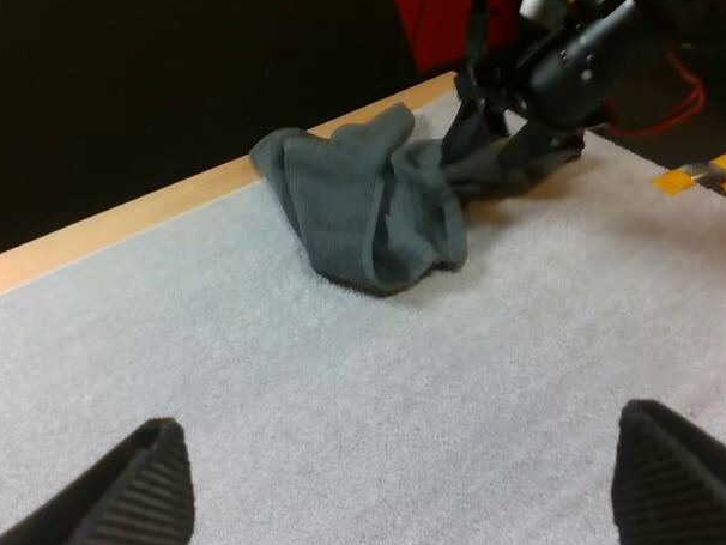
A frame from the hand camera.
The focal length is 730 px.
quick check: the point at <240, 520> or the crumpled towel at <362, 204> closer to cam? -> point at <240, 520>
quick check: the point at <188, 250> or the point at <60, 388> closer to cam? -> point at <60, 388>
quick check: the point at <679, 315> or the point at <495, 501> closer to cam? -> point at <495, 501>
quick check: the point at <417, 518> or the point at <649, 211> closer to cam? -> point at <417, 518>
